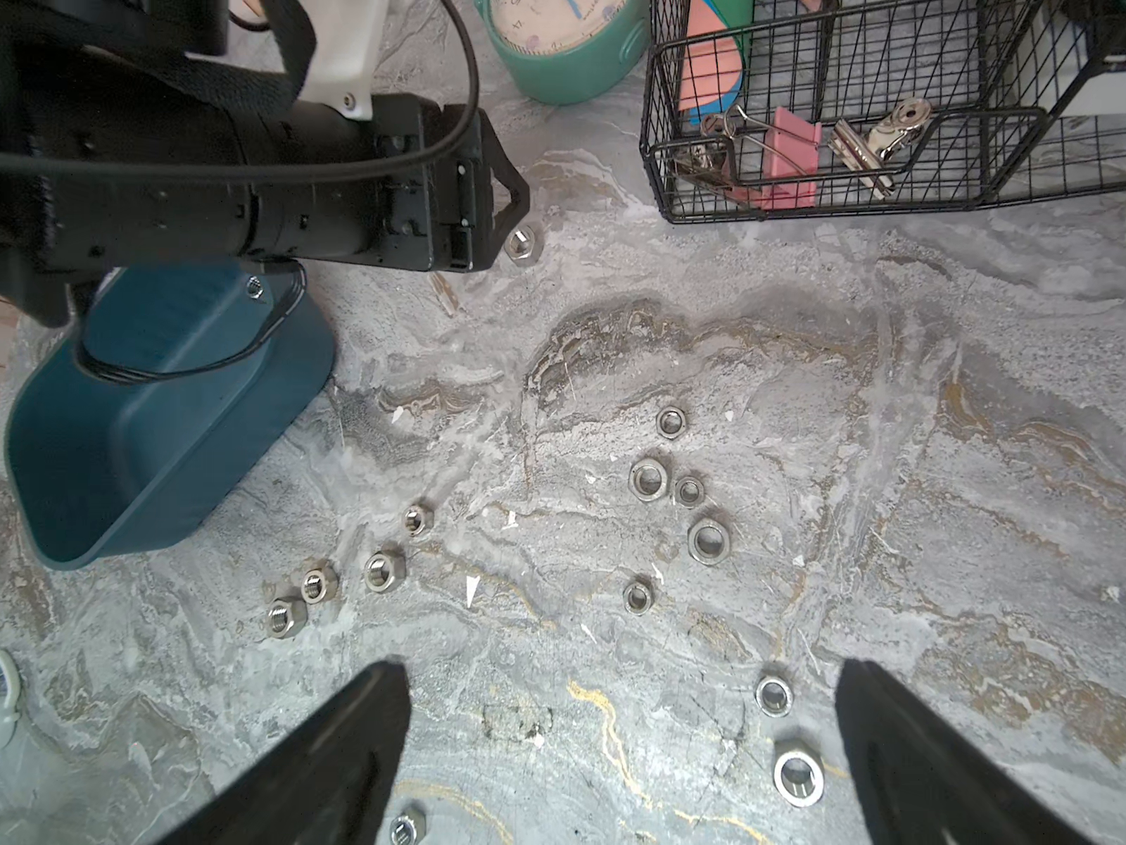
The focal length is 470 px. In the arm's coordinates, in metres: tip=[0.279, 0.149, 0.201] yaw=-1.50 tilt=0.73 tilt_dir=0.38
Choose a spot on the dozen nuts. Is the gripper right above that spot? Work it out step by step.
Dozen nuts: pixel (708, 539)
Where the gripper would land: (714, 587)
Offset right in the image: about -0.003 m
Offset up in the image: about 0.025 m
Image right, in the arm's axes = (cos(yaw), sin(yaw)) = (cos(-1.50), sin(-1.50)) = (0.071, -0.997)
Image up, in the arm's axes = (-sin(yaw), cos(yaw)) = (0.997, 0.071)
Move = offset right * image right + offset up * image up = -0.003 * (0.071, -0.997) + 0.025 * (0.997, 0.071) = (0.025, 0.005) m
Target = tip + move = (0.279, 0.149) + (0.025, 0.005) = (0.304, 0.154) m
Distance to move = sqrt(0.025^2 + 0.005^2) = 0.025 m
Lined up (within 0.02 m)? 0.025 >= 0.02, so no
